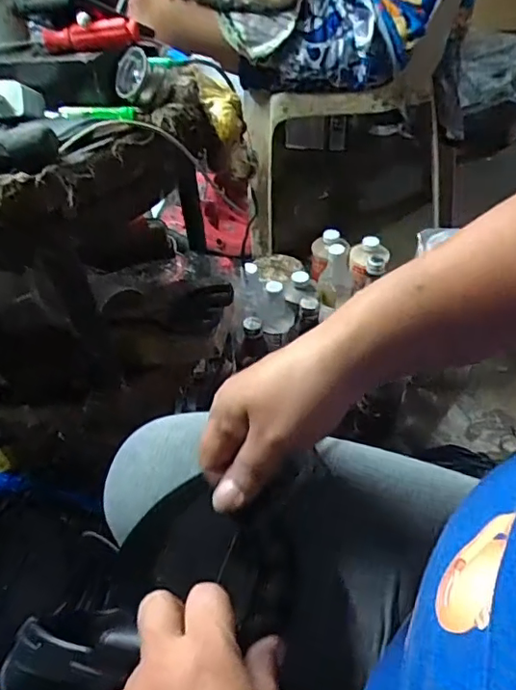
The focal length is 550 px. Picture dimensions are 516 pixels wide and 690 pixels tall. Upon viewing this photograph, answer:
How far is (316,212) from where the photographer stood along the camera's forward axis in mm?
1360

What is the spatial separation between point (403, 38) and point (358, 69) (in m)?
0.08

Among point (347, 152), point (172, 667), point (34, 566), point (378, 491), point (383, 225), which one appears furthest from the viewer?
point (347, 152)

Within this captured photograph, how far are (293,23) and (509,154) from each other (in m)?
0.83

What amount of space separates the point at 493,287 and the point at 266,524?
180 mm

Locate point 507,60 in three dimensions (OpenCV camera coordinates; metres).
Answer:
(0.655, -0.746, 1.431)

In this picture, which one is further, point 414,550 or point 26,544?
point 26,544

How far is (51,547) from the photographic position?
0.77 metres

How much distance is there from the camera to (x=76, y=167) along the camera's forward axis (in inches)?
17.66

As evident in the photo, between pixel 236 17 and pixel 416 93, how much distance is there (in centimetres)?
34.8

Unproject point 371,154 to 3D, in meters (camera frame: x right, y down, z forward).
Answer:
(0.332, -0.558, 1.604)

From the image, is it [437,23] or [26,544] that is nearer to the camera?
[26,544]

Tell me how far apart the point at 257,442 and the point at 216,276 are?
1.561ft

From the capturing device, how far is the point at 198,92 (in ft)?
1.82

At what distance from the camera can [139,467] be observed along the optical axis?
0.39 meters

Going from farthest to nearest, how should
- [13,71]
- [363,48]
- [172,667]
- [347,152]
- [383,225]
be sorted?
[347,152] > [383,225] > [363,48] > [13,71] > [172,667]

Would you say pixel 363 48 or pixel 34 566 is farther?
pixel 363 48

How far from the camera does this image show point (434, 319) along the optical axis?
0.29m

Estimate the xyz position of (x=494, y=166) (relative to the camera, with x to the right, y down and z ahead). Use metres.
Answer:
(0.573, -0.433, 1.324)

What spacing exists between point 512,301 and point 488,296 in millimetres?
13

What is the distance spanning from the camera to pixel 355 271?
103.1 cm

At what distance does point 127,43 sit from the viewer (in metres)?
0.52

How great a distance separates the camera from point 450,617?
8.44 inches
